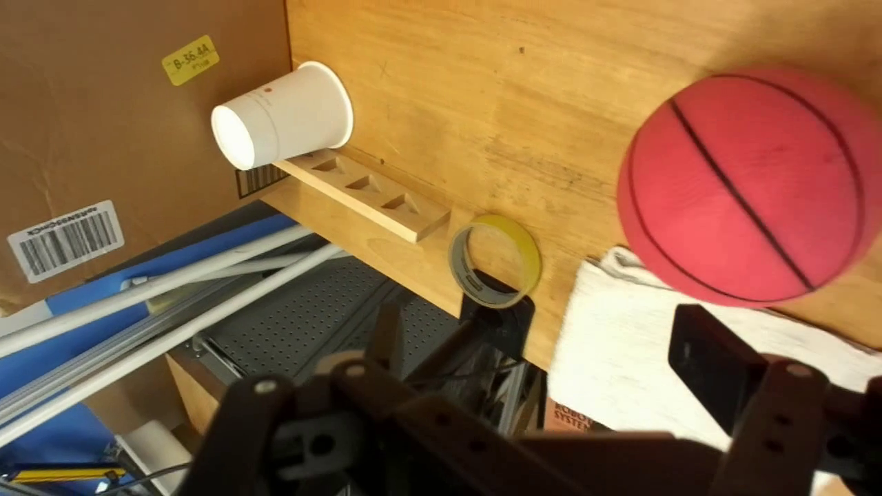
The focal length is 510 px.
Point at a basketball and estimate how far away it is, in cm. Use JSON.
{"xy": [752, 178], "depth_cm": 22.2}
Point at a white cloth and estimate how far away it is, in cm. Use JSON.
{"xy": [614, 381], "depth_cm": 44.3}
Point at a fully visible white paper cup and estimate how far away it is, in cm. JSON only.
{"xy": [289, 119], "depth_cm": 46.2}
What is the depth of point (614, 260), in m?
0.38
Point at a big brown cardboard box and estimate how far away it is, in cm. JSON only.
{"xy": [108, 140], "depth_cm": 40.8}
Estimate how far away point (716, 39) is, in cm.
28.5
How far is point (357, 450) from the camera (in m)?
0.11
